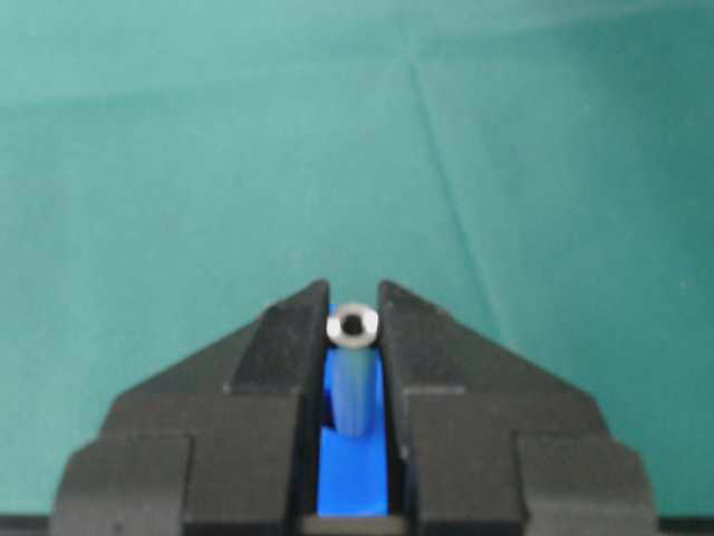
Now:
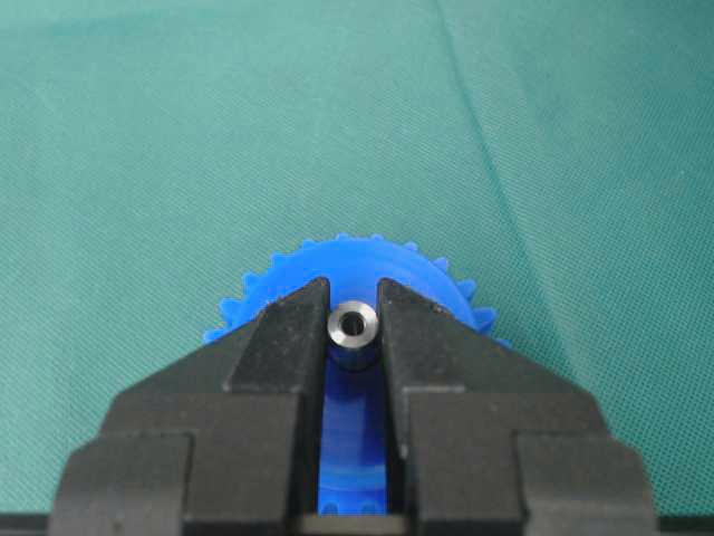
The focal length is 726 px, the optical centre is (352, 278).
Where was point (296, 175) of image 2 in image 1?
[290, 238]
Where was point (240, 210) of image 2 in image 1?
[241, 269]
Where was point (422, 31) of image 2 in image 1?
[403, 108]
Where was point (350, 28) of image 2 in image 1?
[340, 104]
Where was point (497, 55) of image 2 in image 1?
[468, 130]
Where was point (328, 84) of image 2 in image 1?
[320, 155]
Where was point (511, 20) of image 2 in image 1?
[482, 98]
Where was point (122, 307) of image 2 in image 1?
[138, 355]
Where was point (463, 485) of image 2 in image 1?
on the gripper
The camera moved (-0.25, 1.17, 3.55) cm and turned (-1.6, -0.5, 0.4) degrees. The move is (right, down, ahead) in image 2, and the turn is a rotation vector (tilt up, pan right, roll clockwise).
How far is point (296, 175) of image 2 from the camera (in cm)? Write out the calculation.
Same point in image 1: (290, 238)
Lens distortion: small
Without the rotation = (290, 238) rotated by (1.6, 0.5, -0.4) degrees = (296, 218)
Parallax in y = 218 - 175 = 43 px
Pixels from centre = 218 - 278 = -60 px
Depth = (focal length * move down - pixels from centre * move ahead) / parallax = (726 * 1.17 - (-60) * 3.55) / 43 = (849.42 - (-213)) / 43 = 1062.42 / 43 = 24.7 cm
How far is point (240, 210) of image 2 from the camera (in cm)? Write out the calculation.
Same point in image 1: (241, 269)
Lens distortion: small
Without the rotation = (241, 269) rotated by (1.6, 0.5, -0.4) degrees = (247, 249)
Parallax in y = 249 - 210 = 39 px
Pixels from centre = 249 - 278 = -29 px
Depth = (focal length * move down - pixels from centre * move ahead) / parallax = (726 * 1.17 - (-29) * 3.55) / 39 = (849.42 - (-102.95)) / 39 = 952.37 / 39 = 24.4 cm
